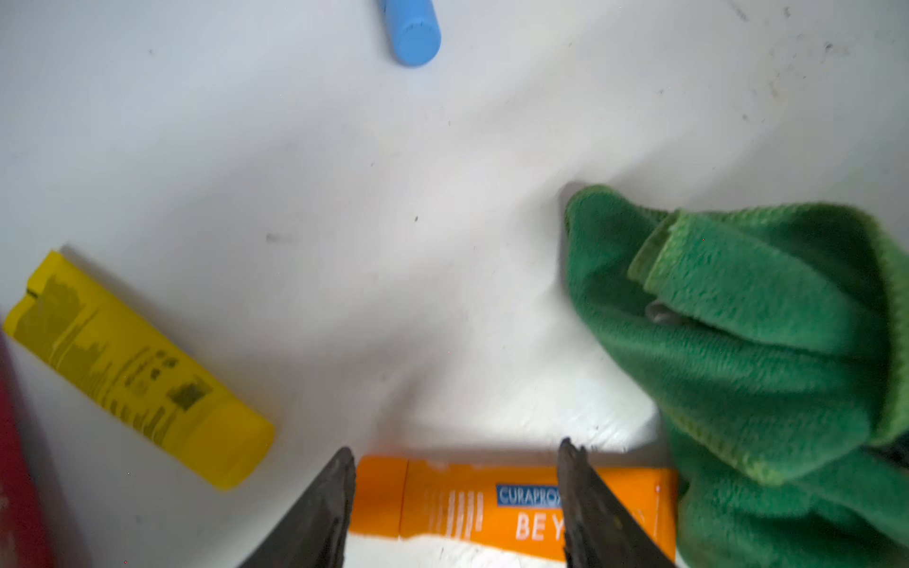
### Suppose the picture is reflected across a vertical line. Would the yellow tube near (86, 314) then sit to the right or left of the orange Curaprox toothpaste tube near (497, 507)?
right

### Splitting the picture with one vertical line so the yellow tube near (86, 314) and the orange Curaprox toothpaste tube near (497, 507) land on different sides, which side gets the orange Curaprox toothpaste tube near (497, 507): right or left?
right

### Sliding a ruler held flat across the picture from its top edge downward, which of the orange Curaprox toothpaste tube near (497, 507) or the yellow tube near (86, 314) does the ruler reach first?
the yellow tube

